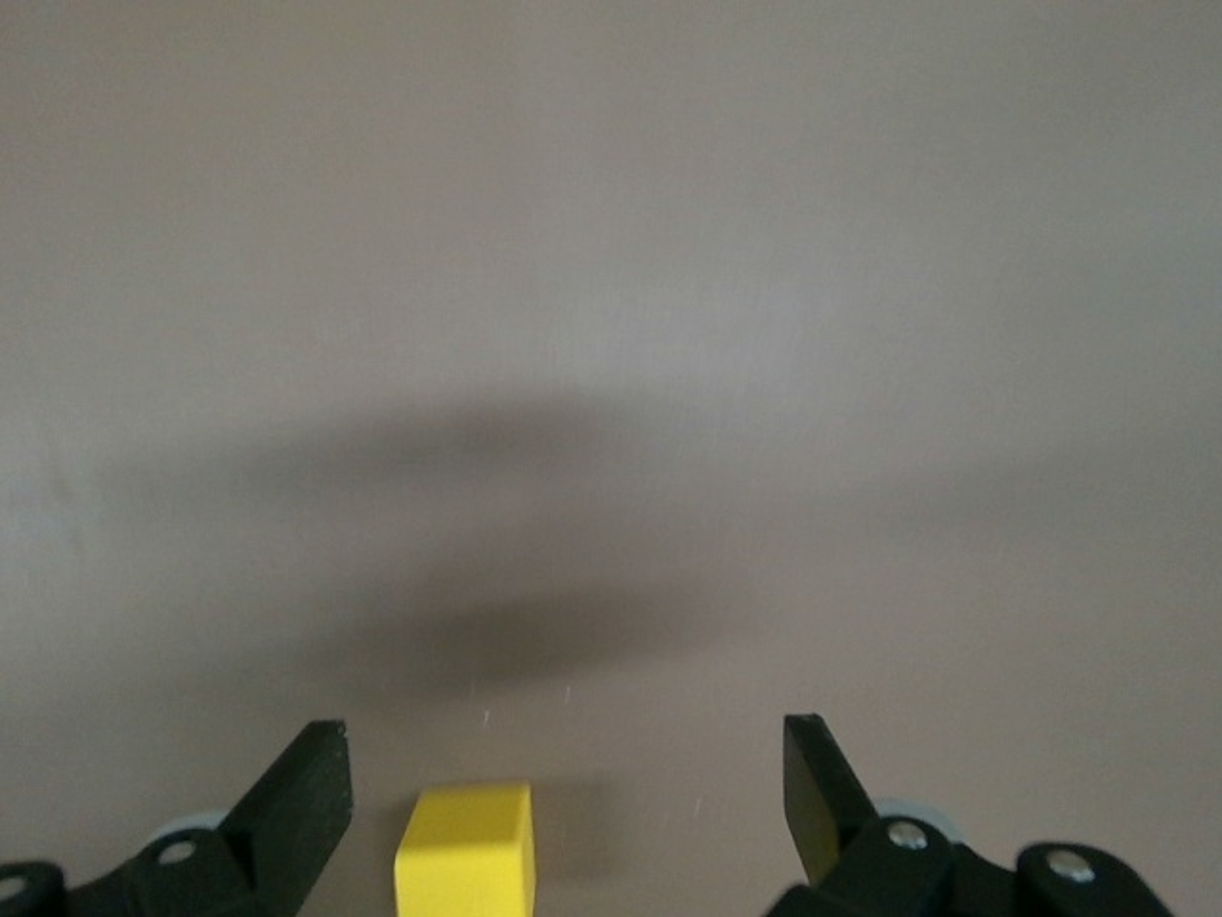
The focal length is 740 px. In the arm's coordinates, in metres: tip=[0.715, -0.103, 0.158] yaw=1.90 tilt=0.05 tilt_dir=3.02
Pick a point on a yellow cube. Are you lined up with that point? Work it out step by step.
Yellow cube: pixel (464, 860)
Going straight down, the gripper lands at: (580, 567)
Offset right in the image ≈ -0.047 m
Offset up in the image ≈ -0.107 m
Image right, in the arm's axes = (cos(yaw), sin(yaw)) = (cos(1.90), sin(1.90)) = (-0.323, 0.946)
Image up, in the arm's axes = (-sin(yaw), cos(yaw)) = (-0.946, -0.323)
Move = offset right × image right + offset up × image up = -0.047 × (-0.323, 0.946) + (-0.107) × (-0.946, -0.323) = (0.116, -0.010) m
New position = tip + move = (0.715, -0.103) + (0.116, -0.010) = (0.831, -0.113) m
Distance to move = √(0.116² + (-0.010)²) = 0.116 m
Lined up (within 0.02 m)? 0.116 ≥ 0.02, so no
